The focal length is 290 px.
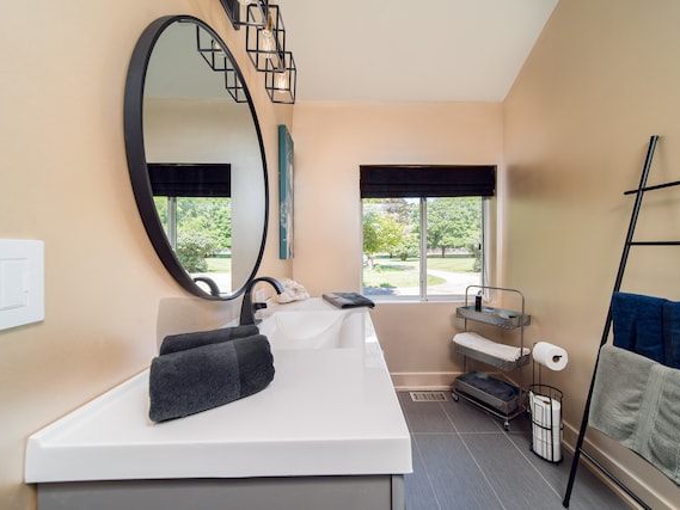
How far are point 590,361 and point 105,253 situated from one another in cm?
209

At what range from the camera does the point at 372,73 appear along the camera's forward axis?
2.12 meters

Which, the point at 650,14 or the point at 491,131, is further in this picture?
the point at 491,131

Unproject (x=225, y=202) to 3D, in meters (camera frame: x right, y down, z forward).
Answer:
(-0.40, -0.18, 1.04)

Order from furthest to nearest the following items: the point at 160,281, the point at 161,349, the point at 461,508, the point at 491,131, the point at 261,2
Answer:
1. the point at 491,131
2. the point at 461,508
3. the point at 261,2
4. the point at 160,281
5. the point at 161,349

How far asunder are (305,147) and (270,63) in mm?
969

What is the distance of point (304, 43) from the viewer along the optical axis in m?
1.93

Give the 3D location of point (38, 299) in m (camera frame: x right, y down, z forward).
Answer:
(-0.46, 0.07, 0.47)

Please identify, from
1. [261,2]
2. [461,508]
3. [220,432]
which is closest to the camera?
[220,432]

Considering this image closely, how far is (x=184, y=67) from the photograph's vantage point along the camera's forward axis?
846 mm

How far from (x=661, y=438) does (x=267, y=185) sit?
1840 mm

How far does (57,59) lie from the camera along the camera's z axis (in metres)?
0.50

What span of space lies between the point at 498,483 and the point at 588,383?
0.70 meters

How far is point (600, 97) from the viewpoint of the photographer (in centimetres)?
146

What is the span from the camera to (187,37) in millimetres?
862

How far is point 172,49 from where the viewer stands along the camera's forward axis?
31.1 inches

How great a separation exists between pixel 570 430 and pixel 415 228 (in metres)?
1.68

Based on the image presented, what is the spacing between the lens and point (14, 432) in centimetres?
44

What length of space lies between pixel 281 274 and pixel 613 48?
2193mm

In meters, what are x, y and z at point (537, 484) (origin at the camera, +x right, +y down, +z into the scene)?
(0.98, 1.14, 1.41)

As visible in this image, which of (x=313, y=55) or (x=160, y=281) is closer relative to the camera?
(x=160, y=281)

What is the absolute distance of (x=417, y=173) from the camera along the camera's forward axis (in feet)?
7.85

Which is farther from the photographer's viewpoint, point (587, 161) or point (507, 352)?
point (507, 352)
